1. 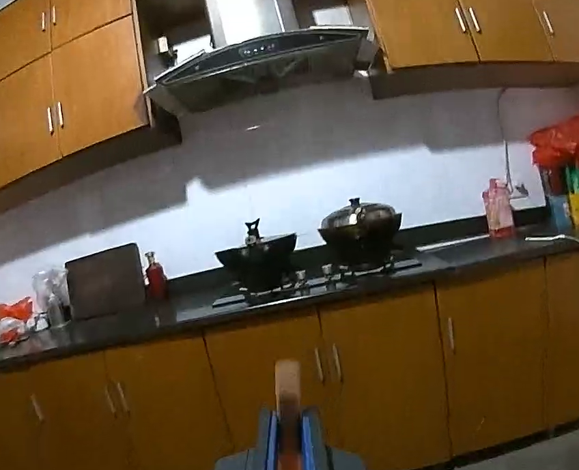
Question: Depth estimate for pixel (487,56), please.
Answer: About 1.40 m.

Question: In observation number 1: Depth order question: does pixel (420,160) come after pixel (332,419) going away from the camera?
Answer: Yes.

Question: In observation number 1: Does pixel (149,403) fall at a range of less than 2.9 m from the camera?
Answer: Yes.

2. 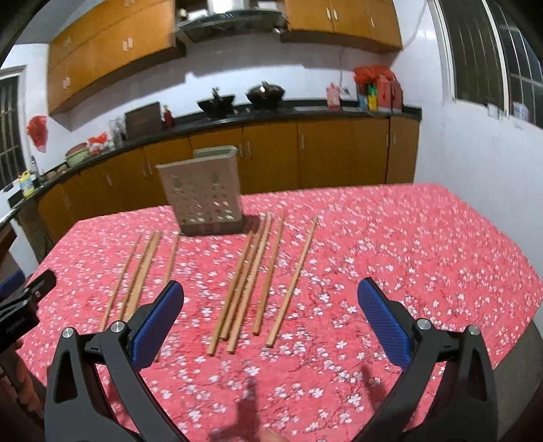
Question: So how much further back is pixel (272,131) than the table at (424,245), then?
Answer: About 1.04 m.

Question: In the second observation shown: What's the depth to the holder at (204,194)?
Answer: About 0.33 m.

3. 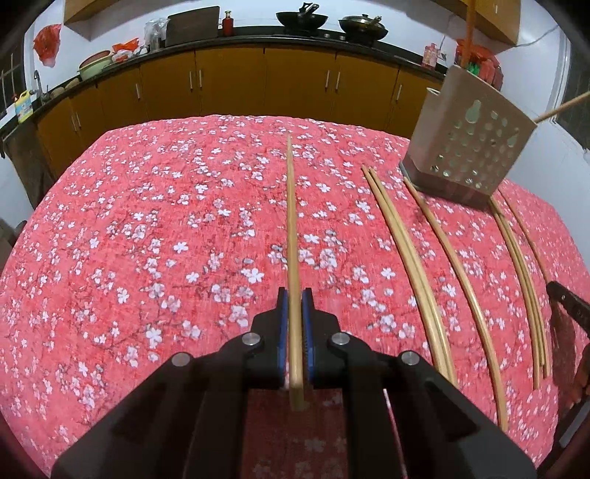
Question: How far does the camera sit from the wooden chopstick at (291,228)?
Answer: About 0.16 m.

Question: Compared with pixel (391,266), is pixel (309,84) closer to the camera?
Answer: No.

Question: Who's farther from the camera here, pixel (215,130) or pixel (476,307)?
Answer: Pixel (215,130).

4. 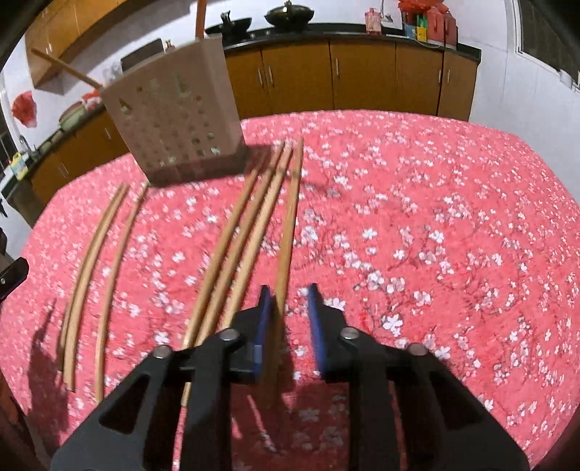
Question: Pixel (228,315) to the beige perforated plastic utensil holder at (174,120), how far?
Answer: About 0.17 m.

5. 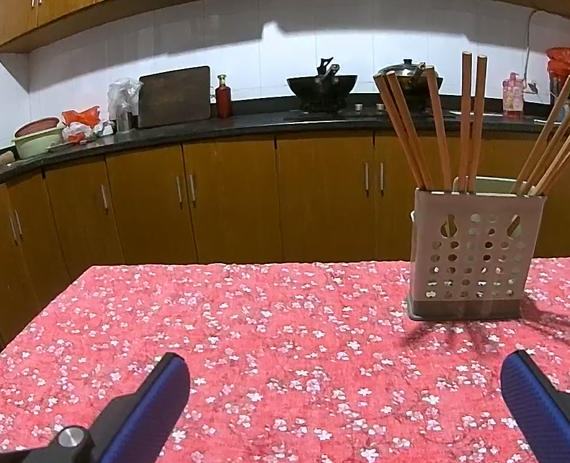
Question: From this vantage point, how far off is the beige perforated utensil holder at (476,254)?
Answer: About 0.33 m.

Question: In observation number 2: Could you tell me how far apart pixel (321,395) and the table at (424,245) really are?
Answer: About 0.29 m.

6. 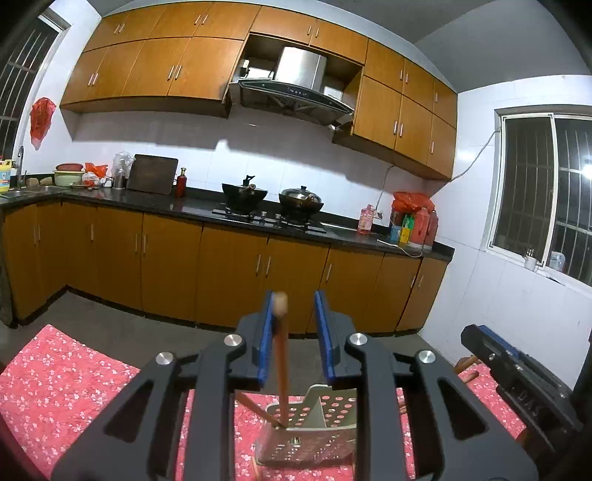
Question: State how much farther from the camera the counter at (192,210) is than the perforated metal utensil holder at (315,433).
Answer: About 1.05 m.

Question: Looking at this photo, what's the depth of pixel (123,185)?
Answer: About 1.40 m.

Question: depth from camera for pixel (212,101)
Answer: About 1.19 m.

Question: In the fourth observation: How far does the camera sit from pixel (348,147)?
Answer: About 0.23 m.

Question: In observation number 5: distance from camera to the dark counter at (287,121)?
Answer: About 1.43 m.

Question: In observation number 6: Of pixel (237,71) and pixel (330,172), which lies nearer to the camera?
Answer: Pixel (237,71).

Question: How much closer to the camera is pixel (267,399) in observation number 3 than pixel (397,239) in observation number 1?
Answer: 1.68 m.

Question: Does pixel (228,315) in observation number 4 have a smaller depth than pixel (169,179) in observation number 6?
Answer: Yes.

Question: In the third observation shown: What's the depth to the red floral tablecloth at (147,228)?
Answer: About 0.15 m.

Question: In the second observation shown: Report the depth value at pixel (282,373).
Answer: About 0.16 m.

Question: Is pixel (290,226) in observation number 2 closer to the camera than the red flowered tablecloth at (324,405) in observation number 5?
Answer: No.

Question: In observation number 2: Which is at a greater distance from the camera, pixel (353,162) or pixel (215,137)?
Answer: Pixel (353,162).

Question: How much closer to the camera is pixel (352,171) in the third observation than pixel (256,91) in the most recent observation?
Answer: 1.01 m.

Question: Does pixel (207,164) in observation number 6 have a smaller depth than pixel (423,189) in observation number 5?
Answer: No.

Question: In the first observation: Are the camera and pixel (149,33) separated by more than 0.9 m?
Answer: Yes.

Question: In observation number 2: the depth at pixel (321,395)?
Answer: About 0.14 m.

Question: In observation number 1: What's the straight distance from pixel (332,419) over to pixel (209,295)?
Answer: About 0.69 m.

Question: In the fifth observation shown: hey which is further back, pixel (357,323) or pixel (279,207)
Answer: Pixel (279,207).

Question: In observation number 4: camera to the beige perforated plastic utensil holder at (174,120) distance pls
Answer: About 0.17 m.

